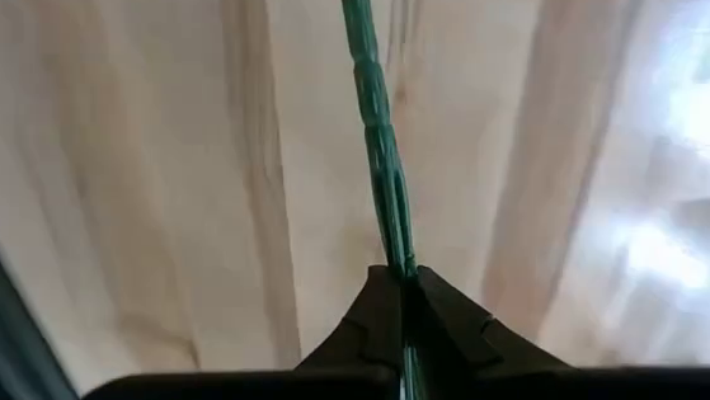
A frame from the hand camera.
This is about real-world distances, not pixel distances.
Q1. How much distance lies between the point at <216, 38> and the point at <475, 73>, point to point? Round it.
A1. It's about 8 centimeters.

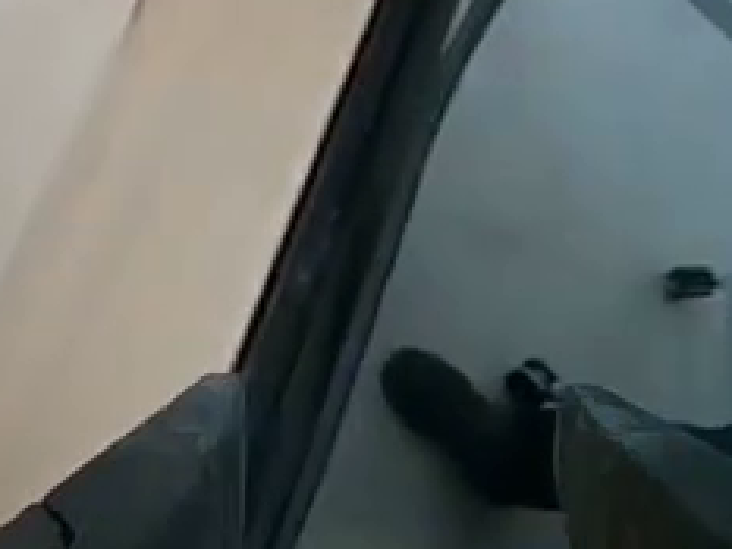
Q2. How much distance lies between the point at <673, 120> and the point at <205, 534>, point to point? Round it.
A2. It's about 169 centimeters.

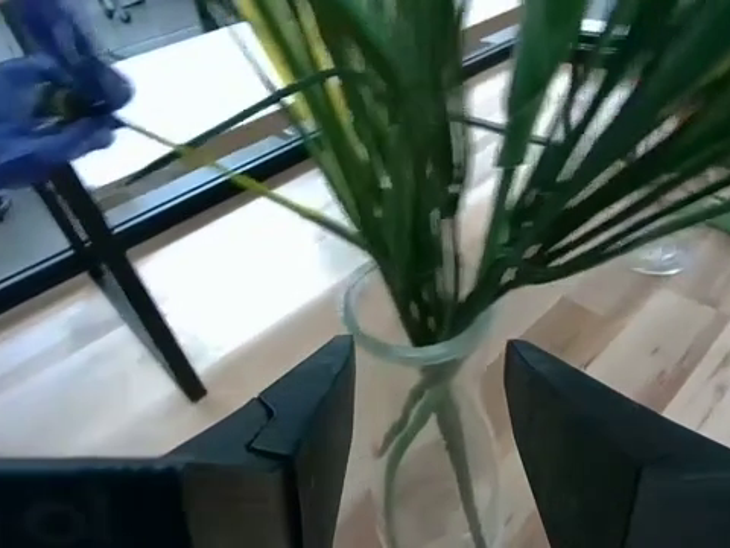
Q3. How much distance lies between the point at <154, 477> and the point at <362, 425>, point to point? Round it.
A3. It's about 25 centimeters.

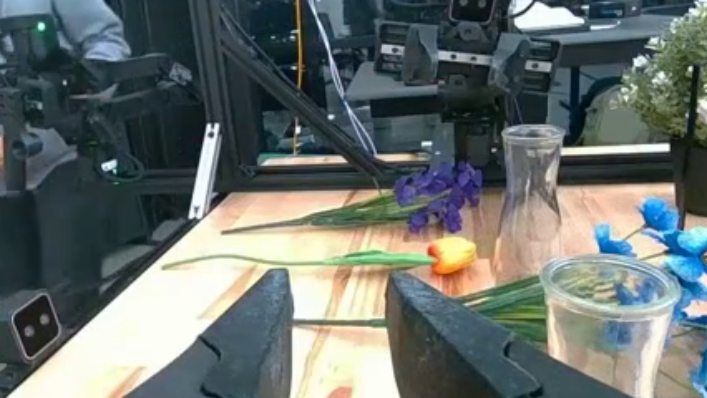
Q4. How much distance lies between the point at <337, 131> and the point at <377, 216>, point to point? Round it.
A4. It's about 18 centimeters.

